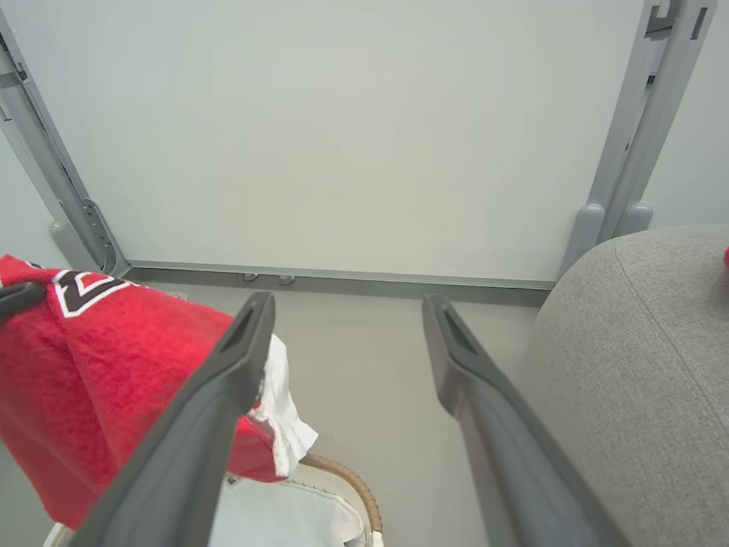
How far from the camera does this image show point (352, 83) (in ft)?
1.822

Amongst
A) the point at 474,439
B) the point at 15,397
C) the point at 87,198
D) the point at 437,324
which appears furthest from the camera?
the point at 87,198

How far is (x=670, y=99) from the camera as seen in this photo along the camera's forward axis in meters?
0.521

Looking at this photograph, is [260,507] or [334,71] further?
[334,71]

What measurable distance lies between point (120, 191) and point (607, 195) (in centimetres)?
89.5

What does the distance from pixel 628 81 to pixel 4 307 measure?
68.8 cm

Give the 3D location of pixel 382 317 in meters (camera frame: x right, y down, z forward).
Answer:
(0.035, 0.090, 0.760)

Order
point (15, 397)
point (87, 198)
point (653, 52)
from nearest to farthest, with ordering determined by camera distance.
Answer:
point (15, 397)
point (653, 52)
point (87, 198)

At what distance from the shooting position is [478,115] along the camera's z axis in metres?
0.561

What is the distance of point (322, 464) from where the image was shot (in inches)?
15.01

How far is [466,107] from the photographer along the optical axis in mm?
557

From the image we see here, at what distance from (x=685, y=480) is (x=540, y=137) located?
48.2 cm

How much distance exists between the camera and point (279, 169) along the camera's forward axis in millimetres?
654

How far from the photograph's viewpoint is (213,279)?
0.890 metres

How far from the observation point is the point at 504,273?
2.356 ft

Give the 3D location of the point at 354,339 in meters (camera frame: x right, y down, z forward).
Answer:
(-0.020, 0.128, 0.715)

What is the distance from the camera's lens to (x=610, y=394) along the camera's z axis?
11.33 inches

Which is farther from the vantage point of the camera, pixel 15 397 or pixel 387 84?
pixel 387 84

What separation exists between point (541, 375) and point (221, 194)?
606mm

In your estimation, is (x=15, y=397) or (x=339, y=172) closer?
(x=15, y=397)

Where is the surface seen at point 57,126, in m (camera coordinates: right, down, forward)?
(-0.592, -0.285, 0.657)

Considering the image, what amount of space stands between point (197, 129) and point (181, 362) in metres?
0.574

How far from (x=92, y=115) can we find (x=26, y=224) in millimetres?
229
